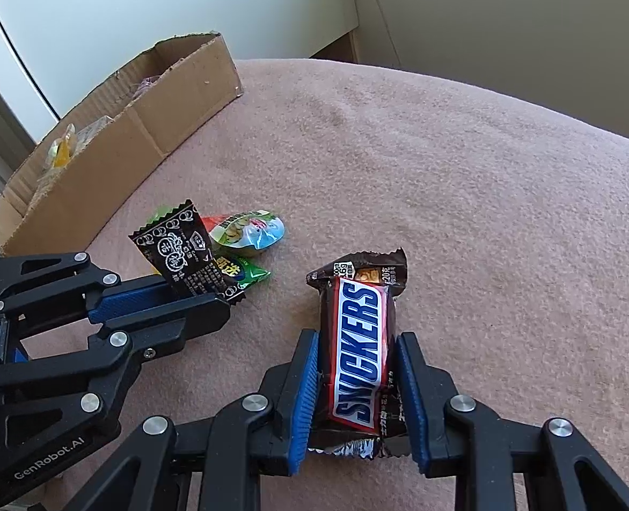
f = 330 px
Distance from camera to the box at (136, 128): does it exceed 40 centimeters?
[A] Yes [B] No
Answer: B
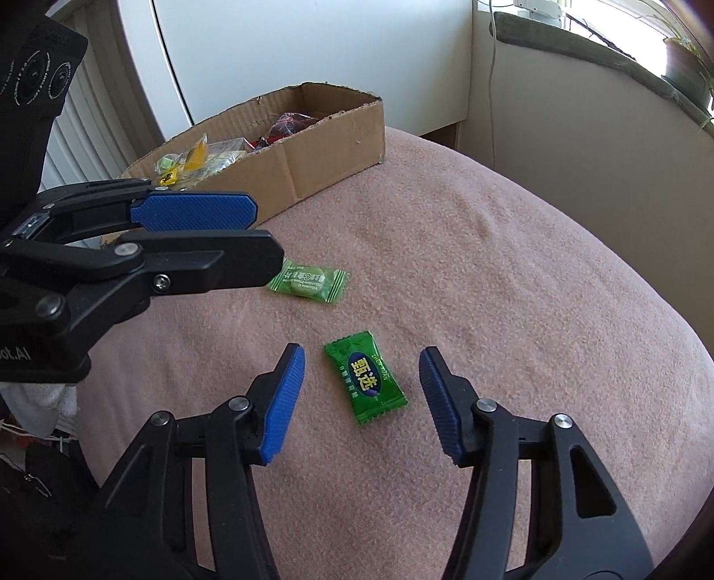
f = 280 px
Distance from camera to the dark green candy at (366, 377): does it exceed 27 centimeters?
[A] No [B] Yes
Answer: A
